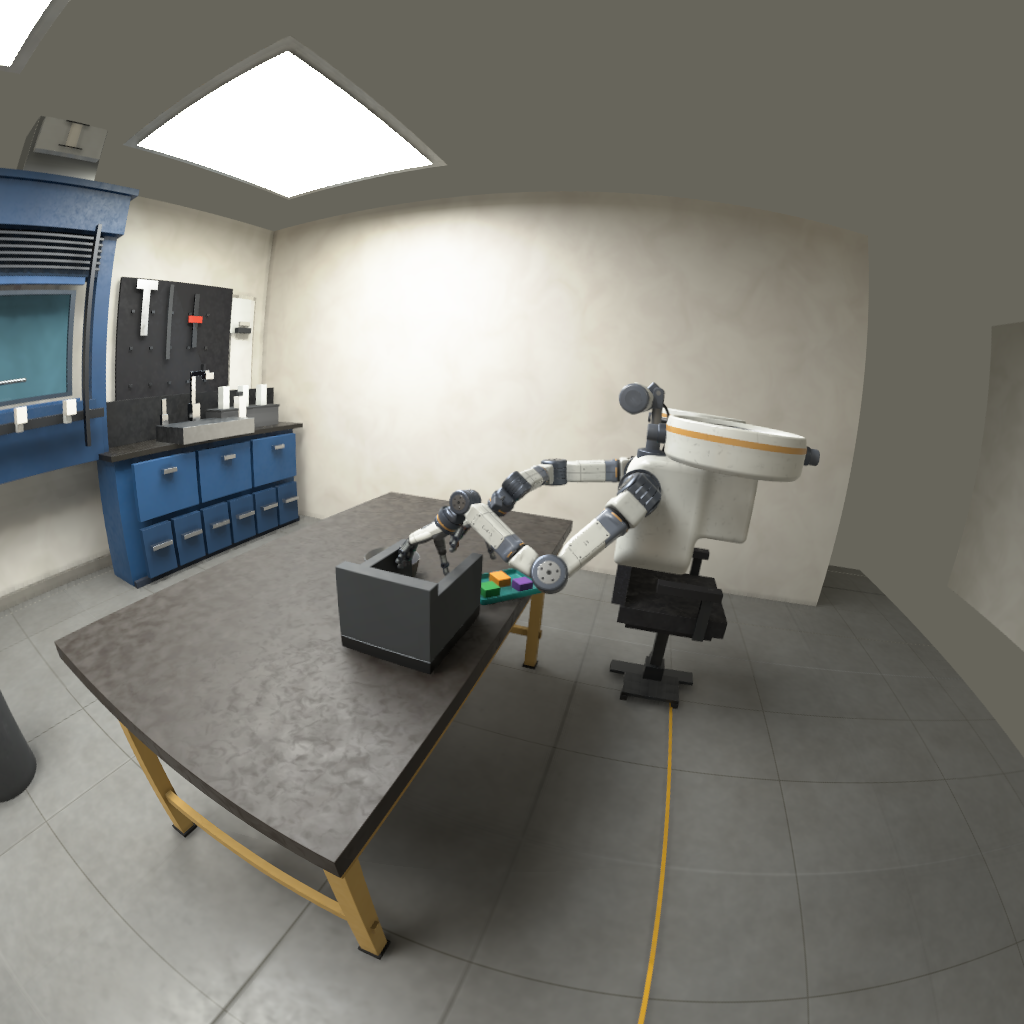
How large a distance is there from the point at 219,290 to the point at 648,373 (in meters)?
3.812

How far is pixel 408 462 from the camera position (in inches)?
152.40

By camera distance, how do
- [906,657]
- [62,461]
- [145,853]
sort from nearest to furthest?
[145,853], [62,461], [906,657]

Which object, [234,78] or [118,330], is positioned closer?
[234,78]

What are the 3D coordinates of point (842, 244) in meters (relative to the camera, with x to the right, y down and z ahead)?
(2.475, -2.003, 2.392)

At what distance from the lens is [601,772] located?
160.4 cm

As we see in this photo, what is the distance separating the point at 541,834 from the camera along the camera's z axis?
1302 millimetres

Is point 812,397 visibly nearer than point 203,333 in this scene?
Yes

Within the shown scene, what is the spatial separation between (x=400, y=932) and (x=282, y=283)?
16.342 ft

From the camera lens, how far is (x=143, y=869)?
31.51 inches

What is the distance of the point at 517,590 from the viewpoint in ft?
4.571

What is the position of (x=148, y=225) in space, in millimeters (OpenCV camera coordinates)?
(-2952, -2327, 2369)

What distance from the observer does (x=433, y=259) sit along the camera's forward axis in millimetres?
3358

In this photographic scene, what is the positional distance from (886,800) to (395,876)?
1.990 metres

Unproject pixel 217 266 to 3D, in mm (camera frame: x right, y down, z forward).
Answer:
(-2729, -2275, 3214)

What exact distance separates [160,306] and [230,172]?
4.136 feet

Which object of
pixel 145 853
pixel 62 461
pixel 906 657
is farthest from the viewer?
pixel 906 657

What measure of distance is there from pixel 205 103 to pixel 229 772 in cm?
289.5

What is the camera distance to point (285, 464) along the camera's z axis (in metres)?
3.827

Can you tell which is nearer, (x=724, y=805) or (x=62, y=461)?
(x=724, y=805)

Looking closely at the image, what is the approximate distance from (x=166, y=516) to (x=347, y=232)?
2.915 meters

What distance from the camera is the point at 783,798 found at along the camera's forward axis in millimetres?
1379

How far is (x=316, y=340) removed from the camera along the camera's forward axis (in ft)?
12.660
